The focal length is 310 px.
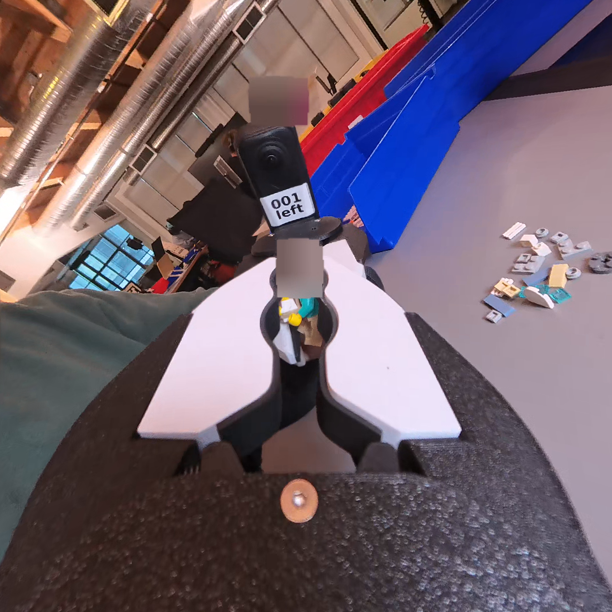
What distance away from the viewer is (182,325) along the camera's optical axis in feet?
0.296

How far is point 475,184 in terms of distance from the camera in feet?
1.170

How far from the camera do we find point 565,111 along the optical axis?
320mm

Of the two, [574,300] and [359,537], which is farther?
[574,300]

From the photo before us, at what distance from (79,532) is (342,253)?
168mm

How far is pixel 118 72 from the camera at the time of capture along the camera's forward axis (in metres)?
4.112

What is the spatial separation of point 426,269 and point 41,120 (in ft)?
13.896

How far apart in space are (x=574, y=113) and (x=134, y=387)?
445 millimetres

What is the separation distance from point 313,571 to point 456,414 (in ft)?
0.135

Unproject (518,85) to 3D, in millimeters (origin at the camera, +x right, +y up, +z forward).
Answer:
(304, 318, 429)

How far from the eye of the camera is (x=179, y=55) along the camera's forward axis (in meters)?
4.238

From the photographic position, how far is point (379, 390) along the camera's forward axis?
74mm

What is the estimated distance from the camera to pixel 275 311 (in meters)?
0.103

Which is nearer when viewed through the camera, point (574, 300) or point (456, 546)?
point (456, 546)

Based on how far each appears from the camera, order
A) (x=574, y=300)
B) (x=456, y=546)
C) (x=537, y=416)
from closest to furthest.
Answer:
(x=456, y=546) < (x=537, y=416) < (x=574, y=300)

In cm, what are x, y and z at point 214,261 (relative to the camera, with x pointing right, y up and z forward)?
(-142.1, 70.8, 476.0)

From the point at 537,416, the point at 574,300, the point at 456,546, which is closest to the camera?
the point at 456,546

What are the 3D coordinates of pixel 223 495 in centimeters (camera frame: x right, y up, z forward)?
(-1.3, -3.0, 5.3)

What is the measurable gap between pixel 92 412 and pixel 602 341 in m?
0.235

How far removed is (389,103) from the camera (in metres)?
0.511

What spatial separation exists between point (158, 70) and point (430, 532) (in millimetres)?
5802

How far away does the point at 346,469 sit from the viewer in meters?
0.247

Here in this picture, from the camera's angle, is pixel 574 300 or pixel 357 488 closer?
pixel 357 488
